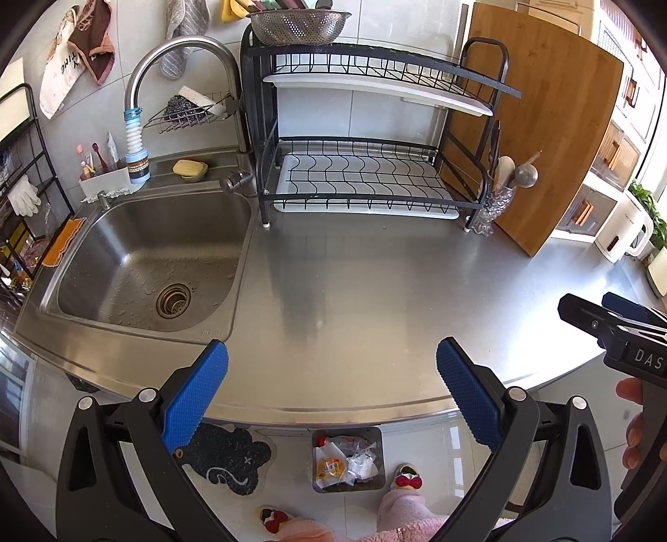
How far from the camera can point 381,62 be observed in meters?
0.428

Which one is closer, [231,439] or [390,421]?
[390,421]

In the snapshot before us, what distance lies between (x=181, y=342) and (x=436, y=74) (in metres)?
0.736

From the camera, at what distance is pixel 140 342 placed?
0.294 m

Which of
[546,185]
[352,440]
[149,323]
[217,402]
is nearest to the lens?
[217,402]

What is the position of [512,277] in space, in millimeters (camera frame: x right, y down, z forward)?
(350, 15, 419)

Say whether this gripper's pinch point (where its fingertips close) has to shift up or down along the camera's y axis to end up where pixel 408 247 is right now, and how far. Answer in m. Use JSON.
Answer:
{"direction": "up", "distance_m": 0.073}

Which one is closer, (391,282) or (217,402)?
(217,402)

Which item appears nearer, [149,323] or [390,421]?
[390,421]

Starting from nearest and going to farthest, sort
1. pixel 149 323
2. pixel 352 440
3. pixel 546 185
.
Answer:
pixel 546 185
pixel 149 323
pixel 352 440

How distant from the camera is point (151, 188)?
1.818 feet

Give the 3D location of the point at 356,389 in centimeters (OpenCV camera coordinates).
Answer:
(2.7, 14.5, 28.8)

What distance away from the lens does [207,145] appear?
0.565m

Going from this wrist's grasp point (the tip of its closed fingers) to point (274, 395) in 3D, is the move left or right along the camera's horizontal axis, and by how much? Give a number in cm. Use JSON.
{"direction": "left", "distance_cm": 7.0}

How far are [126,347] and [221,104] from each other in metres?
0.439

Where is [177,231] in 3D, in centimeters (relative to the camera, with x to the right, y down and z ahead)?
(-44.7, -10.8, 63.3)

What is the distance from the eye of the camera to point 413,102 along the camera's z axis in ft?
1.640

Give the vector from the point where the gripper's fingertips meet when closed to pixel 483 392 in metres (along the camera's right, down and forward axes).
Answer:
(0.050, 0.006, -0.063)

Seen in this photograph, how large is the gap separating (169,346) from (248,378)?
131mm

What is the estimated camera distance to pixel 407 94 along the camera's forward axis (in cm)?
30.1

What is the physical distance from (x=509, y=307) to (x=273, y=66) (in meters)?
0.613

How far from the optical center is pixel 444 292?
387 millimetres

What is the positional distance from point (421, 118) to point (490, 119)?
0.223m

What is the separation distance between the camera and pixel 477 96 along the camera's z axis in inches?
15.52

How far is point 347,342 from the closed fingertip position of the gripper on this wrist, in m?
0.207

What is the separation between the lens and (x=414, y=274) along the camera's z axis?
0.406 metres

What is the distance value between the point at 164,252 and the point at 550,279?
1.040 metres
